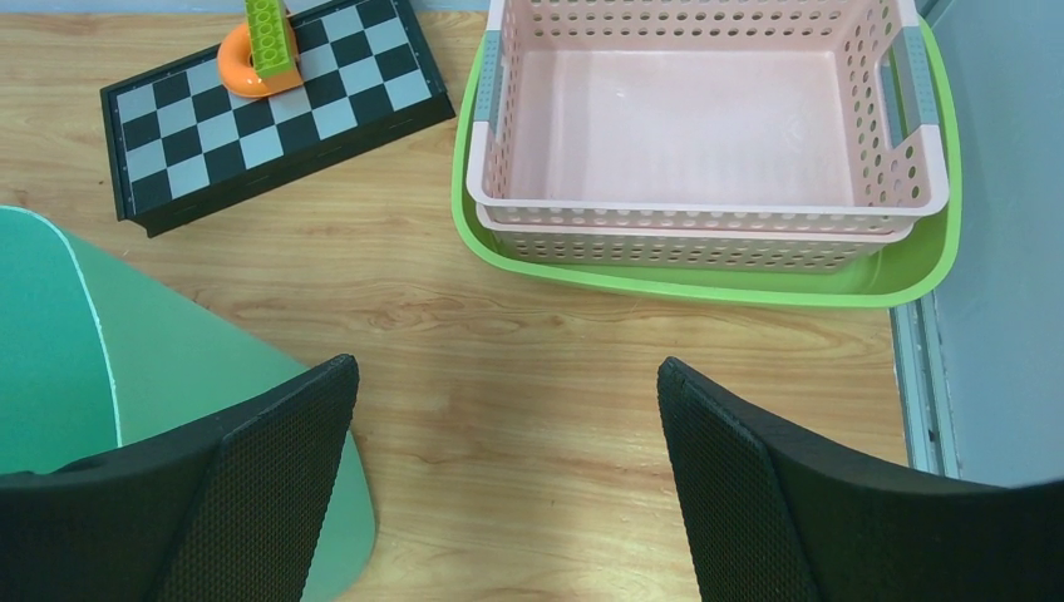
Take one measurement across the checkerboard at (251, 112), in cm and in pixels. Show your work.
Actual size ≈ 31.0 cm
Edges: (113, 166), (424, 46)
Size in pixels = √((424 − 113)² + (166 − 46)²) = 333 px
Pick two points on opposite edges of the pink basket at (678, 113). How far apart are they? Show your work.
Actual size ≈ 29.6 cm
Edges: (474, 117), (937, 117)
Size in pixels = 937 − 474 = 463 px
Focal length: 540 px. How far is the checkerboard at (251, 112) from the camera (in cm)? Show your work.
Distance = focal length × actual size / size in pixels = 540 × 31.0 / 333 = 50.3 cm
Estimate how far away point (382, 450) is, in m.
0.425
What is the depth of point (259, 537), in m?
0.096
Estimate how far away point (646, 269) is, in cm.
43.6
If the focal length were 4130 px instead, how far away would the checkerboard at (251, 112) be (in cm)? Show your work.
Distance = focal length × actual size / size in pixels = 4130 × 31.0 / 333 = 384.5 cm
